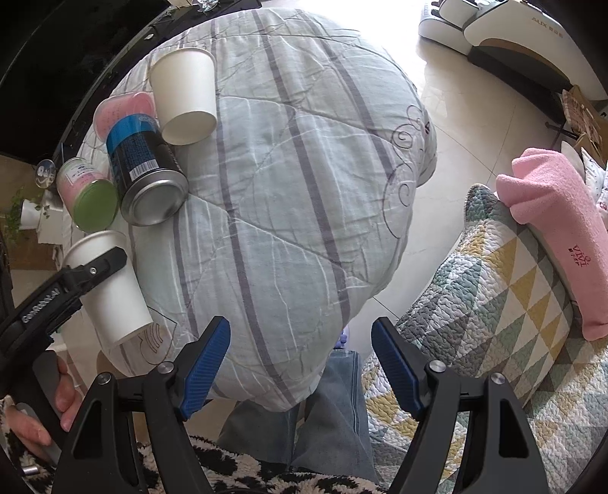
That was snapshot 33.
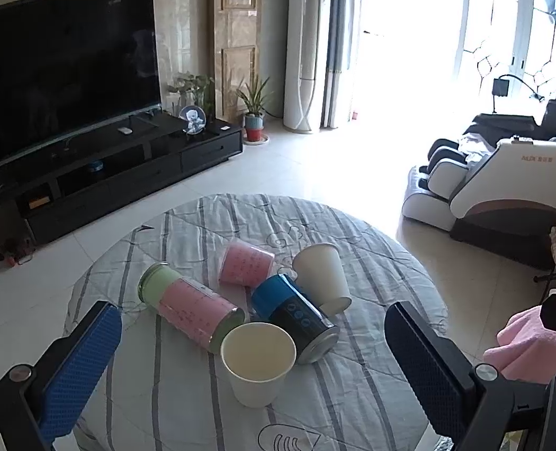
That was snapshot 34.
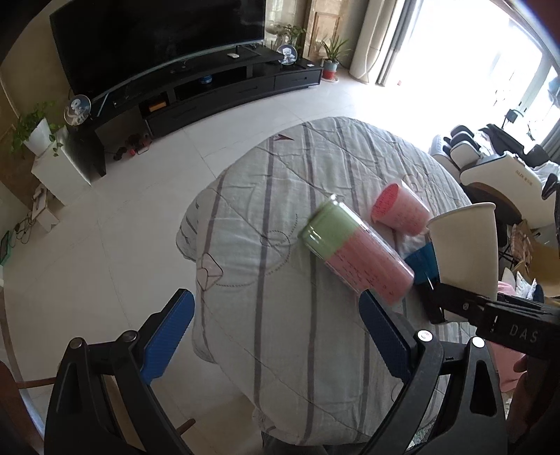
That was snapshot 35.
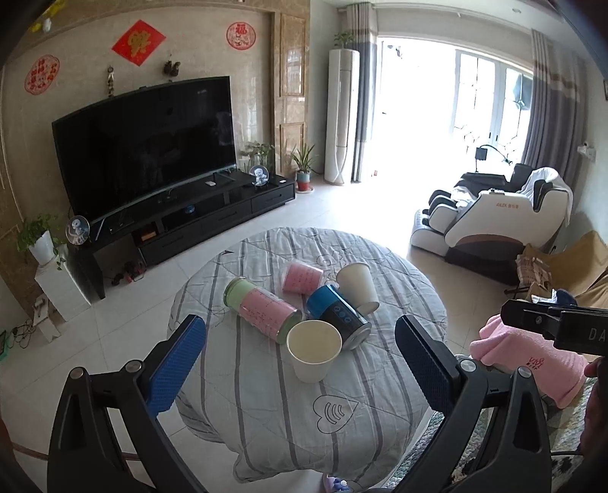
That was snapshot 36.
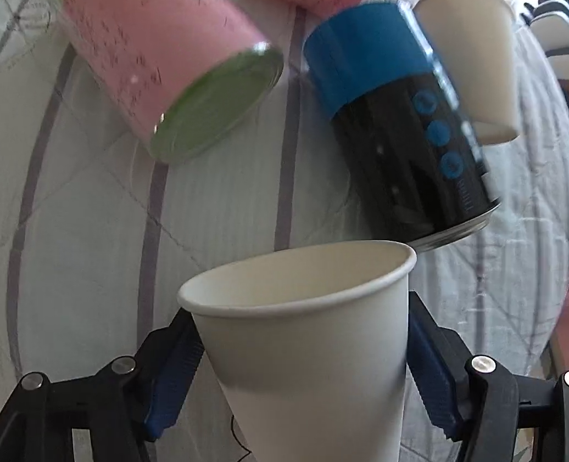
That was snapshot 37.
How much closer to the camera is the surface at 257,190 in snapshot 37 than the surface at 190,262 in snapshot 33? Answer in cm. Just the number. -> 2.7
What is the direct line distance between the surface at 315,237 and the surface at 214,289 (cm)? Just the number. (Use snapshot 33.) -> 8.9
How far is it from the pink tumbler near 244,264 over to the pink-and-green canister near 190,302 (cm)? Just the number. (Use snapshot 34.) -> 10.5
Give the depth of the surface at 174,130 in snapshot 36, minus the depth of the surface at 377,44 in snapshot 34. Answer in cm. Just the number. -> -134.4
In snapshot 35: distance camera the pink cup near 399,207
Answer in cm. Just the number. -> 24.2
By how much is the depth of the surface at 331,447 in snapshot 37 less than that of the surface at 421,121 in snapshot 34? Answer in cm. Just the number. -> 269.4
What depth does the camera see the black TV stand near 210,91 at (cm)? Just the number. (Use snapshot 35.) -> 120.3
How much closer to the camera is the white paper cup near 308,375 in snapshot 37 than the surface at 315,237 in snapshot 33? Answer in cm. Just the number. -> 8.6
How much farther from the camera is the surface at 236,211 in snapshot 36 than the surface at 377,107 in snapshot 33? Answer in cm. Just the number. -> 174.9
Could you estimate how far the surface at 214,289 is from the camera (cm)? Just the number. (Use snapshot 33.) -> 17.7
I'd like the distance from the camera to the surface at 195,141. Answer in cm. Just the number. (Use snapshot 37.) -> 13.6
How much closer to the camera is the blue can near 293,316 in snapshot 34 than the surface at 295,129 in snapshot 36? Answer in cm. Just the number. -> 193.2
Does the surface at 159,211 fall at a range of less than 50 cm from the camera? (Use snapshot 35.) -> nope
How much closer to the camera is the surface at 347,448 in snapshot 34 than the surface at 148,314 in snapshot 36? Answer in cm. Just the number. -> 91.1
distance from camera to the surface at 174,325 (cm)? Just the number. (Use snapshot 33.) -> 18.6
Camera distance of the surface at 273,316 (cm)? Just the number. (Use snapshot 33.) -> 16.7
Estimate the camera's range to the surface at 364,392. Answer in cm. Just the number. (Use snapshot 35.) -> 18.6
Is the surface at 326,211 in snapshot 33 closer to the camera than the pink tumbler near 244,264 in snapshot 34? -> yep
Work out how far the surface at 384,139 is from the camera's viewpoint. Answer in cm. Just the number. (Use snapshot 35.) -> 37.3
